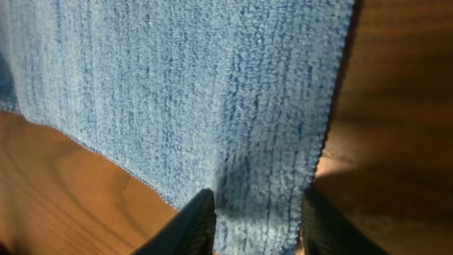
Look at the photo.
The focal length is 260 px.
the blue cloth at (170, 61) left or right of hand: Left.
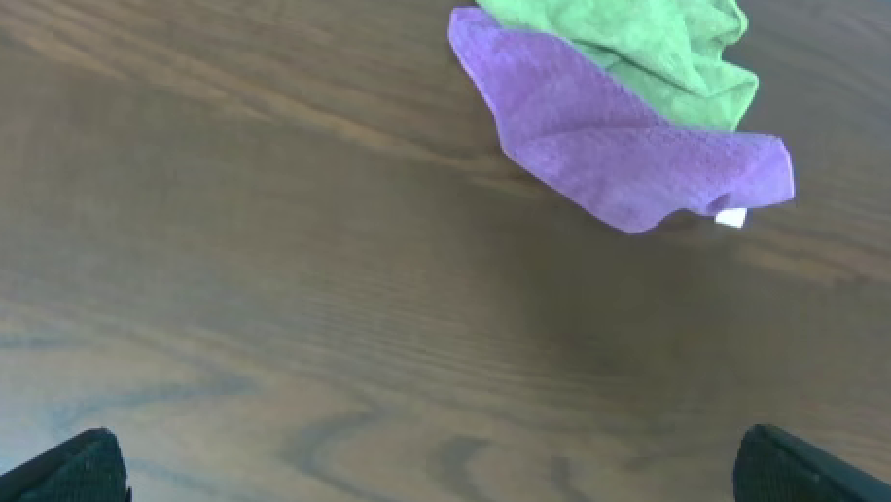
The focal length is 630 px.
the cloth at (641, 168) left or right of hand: Right.
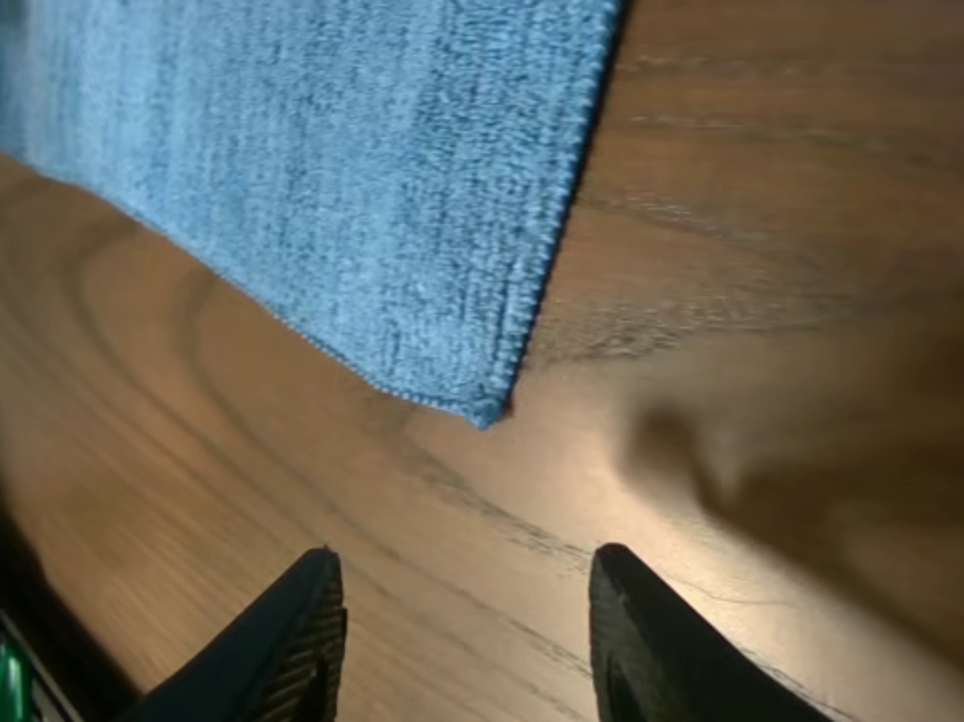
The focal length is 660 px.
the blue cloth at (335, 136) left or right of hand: Left.
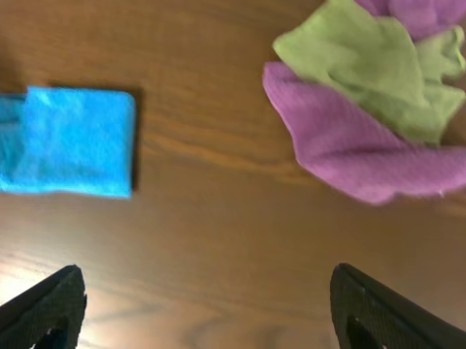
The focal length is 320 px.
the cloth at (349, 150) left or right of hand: Right.
